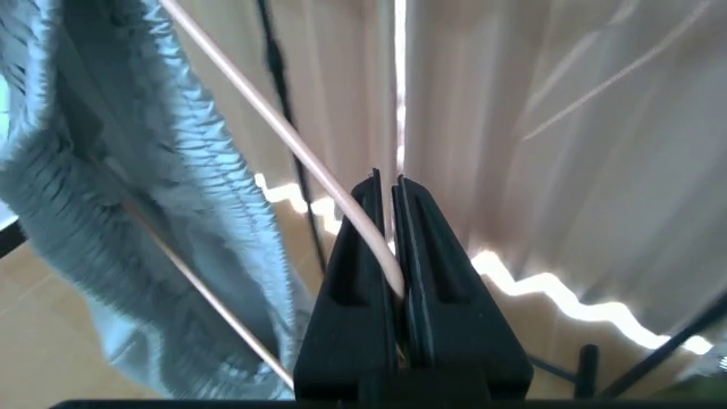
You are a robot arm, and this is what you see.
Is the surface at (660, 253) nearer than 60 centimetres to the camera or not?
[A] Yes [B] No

[B] No

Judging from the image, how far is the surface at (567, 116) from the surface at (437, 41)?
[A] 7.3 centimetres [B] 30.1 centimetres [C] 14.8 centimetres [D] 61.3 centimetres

[B] 30.1 centimetres

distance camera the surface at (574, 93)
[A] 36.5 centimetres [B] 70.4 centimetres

[B] 70.4 centimetres

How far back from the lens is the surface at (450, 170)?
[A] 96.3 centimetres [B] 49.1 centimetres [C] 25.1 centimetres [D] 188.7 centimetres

[A] 96.3 centimetres

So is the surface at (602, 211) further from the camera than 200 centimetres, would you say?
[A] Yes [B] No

[B] No

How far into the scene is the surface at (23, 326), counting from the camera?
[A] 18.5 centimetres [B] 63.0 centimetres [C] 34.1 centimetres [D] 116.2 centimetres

[D] 116.2 centimetres

